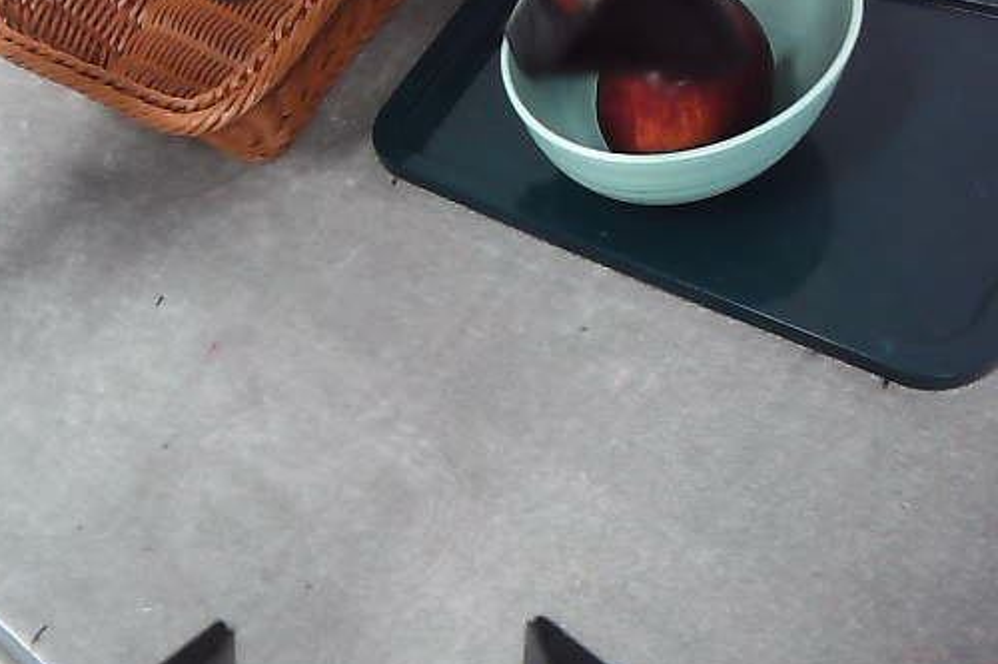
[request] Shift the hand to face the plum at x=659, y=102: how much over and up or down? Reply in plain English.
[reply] To center the plum at x=659, y=102 on the tool axis, the gripper moves 0.099 metres right and 0.066 metres up.
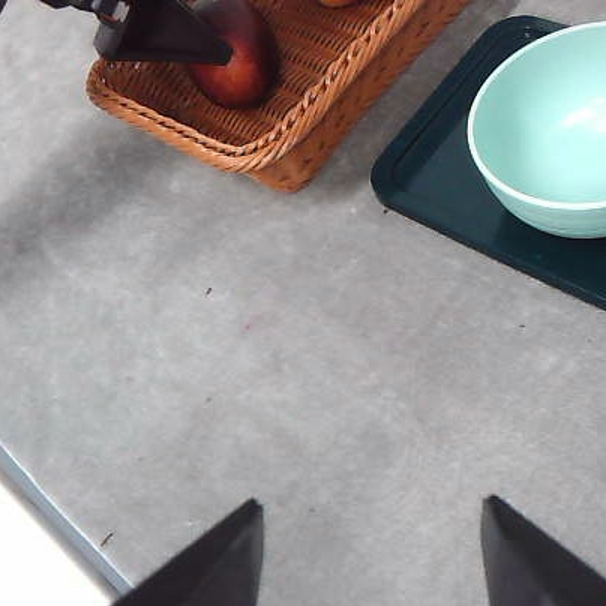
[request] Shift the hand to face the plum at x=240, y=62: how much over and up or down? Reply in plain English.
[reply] To center the plum at x=240, y=62 on the tool axis, the gripper moves 0.084 metres left and 0.092 metres up.
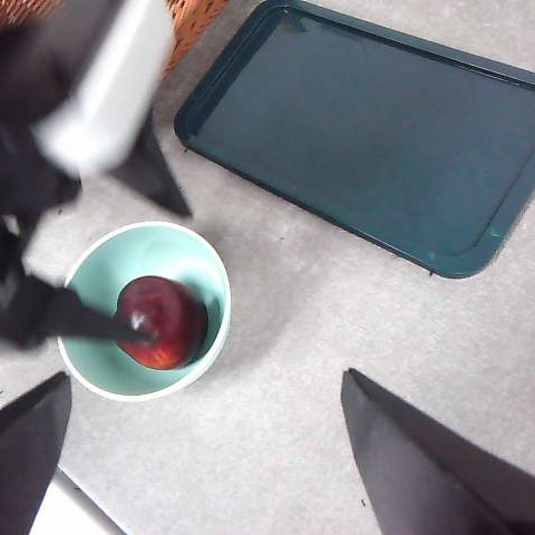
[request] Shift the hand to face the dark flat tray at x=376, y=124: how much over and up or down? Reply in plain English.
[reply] To center the dark flat tray on the tool axis, the gripper moves 0.128 metres right and 0.034 metres up.
